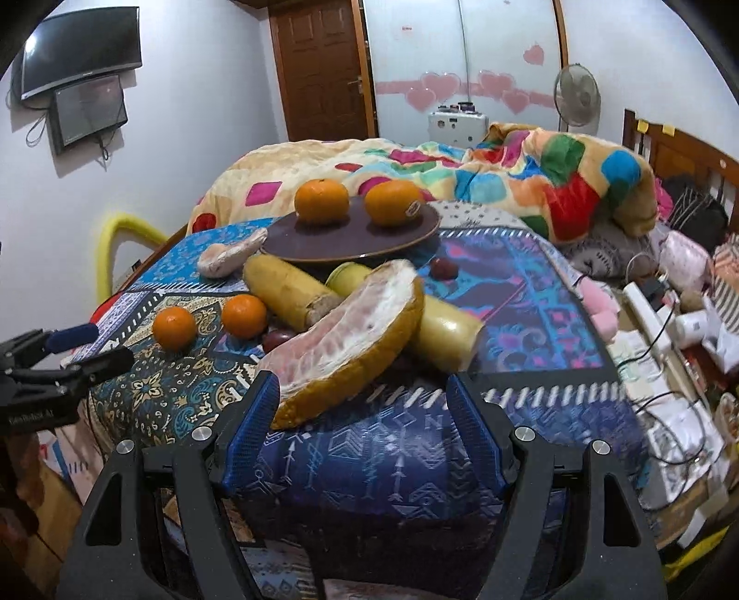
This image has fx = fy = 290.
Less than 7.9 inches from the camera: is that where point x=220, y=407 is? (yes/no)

yes

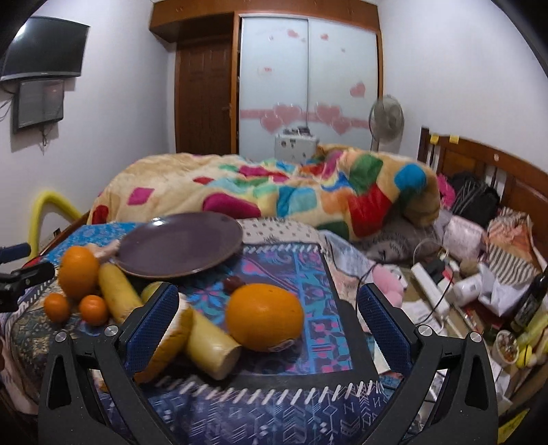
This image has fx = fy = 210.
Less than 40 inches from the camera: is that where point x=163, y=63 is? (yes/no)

no

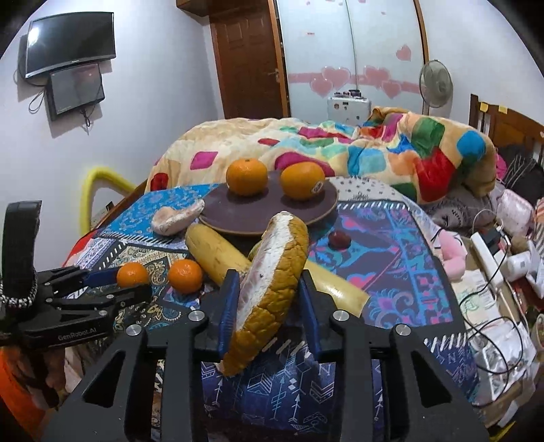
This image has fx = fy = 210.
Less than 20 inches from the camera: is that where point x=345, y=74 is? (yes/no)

no

